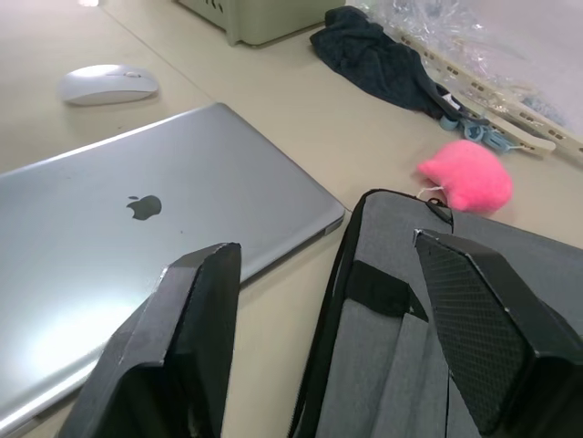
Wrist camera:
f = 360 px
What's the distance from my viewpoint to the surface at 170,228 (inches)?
12.8
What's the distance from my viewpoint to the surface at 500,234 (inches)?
13.5
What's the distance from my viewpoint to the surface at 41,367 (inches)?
9.1
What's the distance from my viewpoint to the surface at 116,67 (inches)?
17.6
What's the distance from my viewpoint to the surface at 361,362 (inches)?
9.7
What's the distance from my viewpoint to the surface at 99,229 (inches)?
12.4
